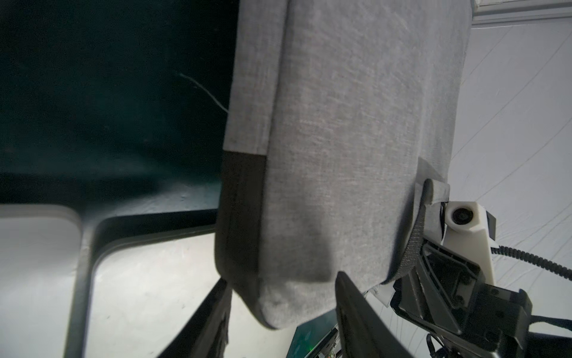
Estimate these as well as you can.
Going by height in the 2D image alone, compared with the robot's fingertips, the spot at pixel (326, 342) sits lower.
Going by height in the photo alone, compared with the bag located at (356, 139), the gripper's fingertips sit lower.
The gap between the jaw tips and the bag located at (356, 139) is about 3 inches.
